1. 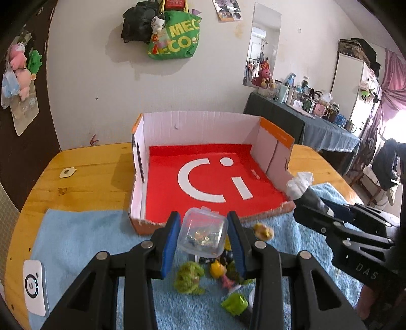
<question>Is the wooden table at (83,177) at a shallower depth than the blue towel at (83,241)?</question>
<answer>nope</answer>
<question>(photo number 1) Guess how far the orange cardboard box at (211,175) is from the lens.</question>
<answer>332 mm</answer>
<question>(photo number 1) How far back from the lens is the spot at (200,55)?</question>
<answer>968 mm</answer>
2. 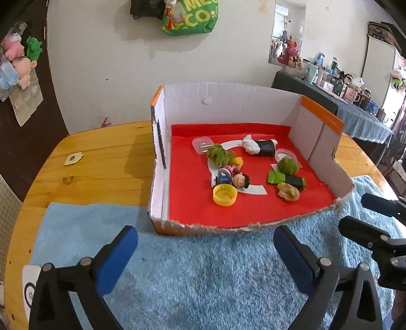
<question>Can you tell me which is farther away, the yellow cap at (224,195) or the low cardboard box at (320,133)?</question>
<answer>the low cardboard box</answer>
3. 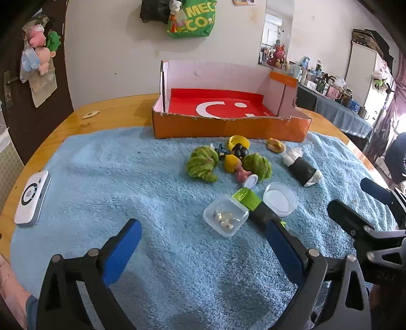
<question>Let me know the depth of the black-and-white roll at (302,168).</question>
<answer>183 mm</answer>
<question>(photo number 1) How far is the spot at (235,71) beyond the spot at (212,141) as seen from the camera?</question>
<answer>715 mm</answer>
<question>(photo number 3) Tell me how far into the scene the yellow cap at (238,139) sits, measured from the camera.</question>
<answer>221 mm</answer>
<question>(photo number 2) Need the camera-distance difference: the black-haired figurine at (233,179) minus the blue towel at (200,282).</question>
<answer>84 mm</answer>
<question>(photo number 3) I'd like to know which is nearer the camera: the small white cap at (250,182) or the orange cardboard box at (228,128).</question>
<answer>the small white cap</answer>
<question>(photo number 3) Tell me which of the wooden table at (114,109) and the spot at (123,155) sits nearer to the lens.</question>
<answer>the spot at (123,155)</answer>
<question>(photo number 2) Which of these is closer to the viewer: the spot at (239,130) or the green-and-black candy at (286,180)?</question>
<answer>the green-and-black candy at (286,180)</answer>
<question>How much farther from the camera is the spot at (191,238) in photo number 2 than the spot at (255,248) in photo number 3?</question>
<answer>50 mm</answer>
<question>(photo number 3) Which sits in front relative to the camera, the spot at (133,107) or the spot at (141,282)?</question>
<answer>the spot at (141,282)</answer>
